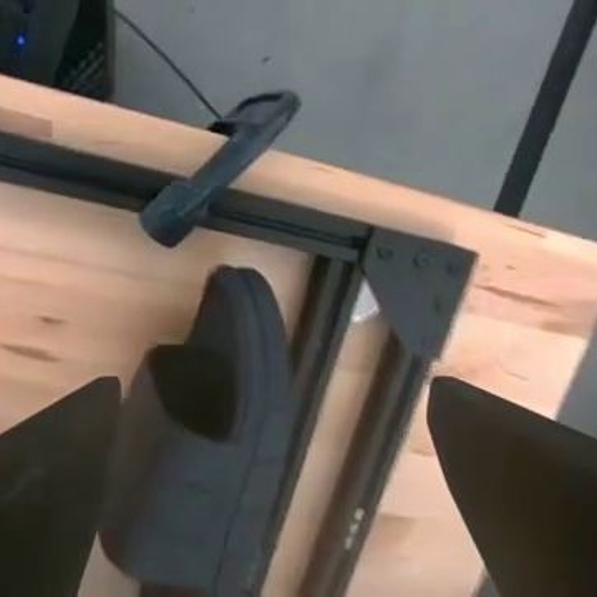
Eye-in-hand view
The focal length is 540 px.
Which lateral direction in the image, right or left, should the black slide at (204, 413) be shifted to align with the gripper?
right
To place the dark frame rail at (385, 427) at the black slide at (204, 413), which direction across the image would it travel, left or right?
left
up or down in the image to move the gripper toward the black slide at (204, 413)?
down
